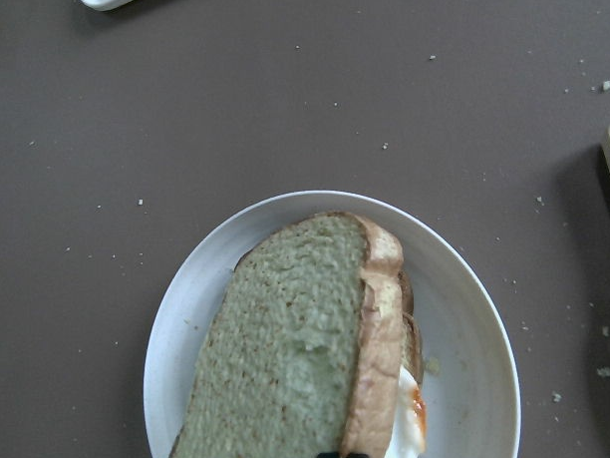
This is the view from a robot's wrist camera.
please estimate depth for the point at (357, 177)
Measure in millimeters.
275
please estimate depth for the point at (364, 138)
Measure in millimeters.
278
please estimate depth for the point at (228, 9)
Measure in millimeters.
341
please estimate depth for the point at (570, 336)
Measure in millimeters.
217
please estimate depth for the point at (414, 454)
Measure in millimeters.
207
